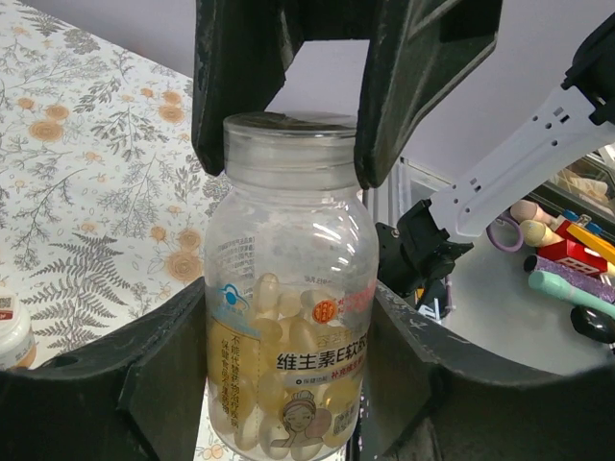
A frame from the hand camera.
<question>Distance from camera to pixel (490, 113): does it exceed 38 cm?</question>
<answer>yes</answer>
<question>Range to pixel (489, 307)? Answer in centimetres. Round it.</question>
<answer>69</answer>
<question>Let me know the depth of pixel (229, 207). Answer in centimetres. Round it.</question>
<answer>11</answer>
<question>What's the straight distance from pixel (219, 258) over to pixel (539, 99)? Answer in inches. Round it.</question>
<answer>31</answer>
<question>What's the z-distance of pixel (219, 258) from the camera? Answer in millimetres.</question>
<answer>105</answer>
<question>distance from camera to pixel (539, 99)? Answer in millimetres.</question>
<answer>732</answer>
